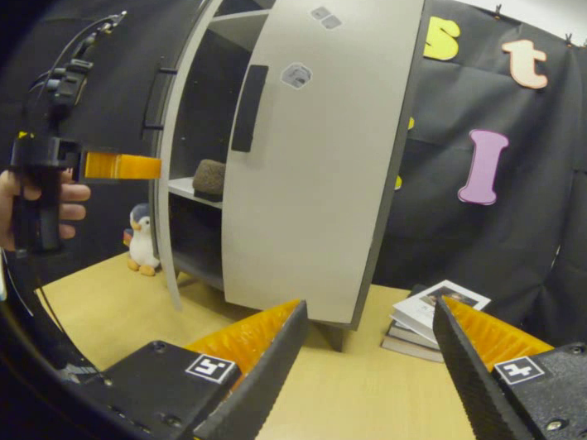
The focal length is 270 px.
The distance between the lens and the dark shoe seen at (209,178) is 47.0cm.
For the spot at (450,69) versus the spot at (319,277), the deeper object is the spot at (450,69).
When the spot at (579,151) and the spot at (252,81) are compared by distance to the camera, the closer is the spot at (252,81).
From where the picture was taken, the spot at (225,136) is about 74.6cm away.
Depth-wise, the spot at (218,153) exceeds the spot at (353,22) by 44.7cm.
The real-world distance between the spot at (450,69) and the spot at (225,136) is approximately 76.3cm.
